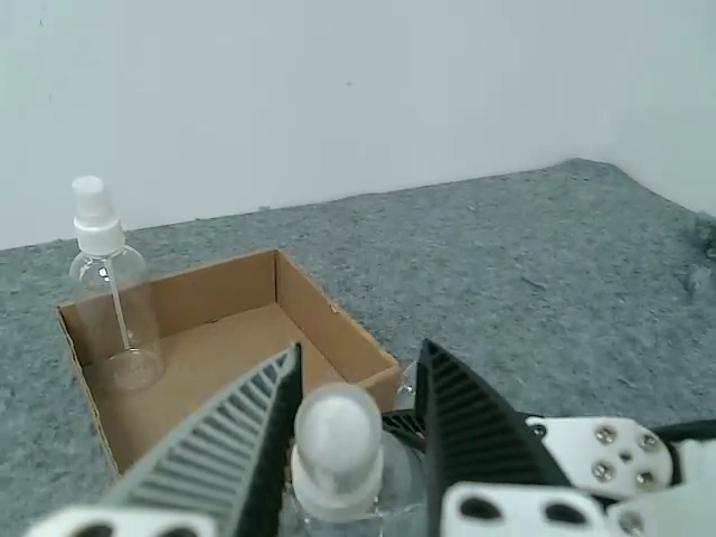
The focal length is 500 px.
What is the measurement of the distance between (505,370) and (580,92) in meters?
0.459

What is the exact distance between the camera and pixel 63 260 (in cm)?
47.3

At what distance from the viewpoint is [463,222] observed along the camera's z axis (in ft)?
1.971

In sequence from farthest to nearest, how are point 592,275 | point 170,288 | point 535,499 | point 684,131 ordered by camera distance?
point 684,131 → point 592,275 → point 170,288 → point 535,499

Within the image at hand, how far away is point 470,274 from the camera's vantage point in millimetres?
522

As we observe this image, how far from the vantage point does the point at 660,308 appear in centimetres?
50.5

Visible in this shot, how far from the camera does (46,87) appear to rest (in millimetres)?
439

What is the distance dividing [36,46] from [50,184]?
0.415 feet

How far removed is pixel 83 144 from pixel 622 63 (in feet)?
2.223

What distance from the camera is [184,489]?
78 mm

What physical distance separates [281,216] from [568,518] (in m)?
0.533

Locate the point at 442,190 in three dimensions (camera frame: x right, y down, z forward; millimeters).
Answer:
(112, -106, 655)

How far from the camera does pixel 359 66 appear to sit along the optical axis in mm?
534

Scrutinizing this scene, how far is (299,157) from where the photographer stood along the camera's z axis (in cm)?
57.3

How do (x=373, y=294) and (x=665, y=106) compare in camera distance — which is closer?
(x=373, y=294)

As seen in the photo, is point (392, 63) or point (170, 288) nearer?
point (170, 288)

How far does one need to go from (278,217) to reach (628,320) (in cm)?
37.8

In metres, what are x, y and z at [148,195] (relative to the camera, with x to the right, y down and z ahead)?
(-0.217, -0.081, 0.528)

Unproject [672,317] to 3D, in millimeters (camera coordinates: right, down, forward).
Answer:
(310, 43, 496)

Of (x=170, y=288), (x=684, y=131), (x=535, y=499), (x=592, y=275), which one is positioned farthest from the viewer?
(x=684, y=131)

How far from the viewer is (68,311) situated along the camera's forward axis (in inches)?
14.27

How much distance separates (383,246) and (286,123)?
0.168 meters

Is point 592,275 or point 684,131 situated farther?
point 684,131
